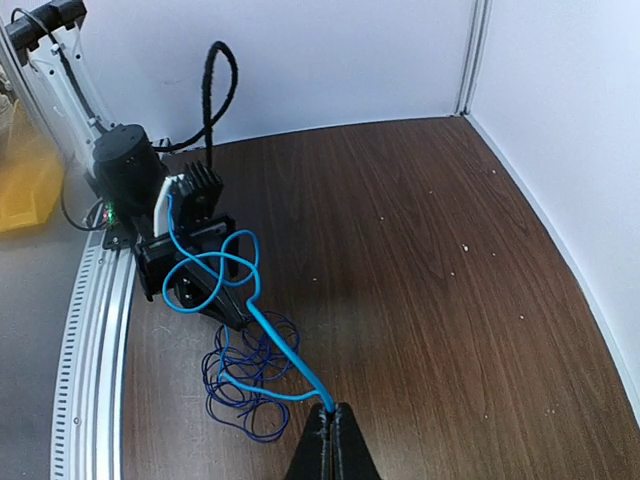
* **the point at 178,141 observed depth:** 28 inches
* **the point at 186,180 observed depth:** 9 inches
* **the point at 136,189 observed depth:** 11 inches
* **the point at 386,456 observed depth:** 13 inches
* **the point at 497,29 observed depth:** 22 inches
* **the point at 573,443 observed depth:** 12 inches
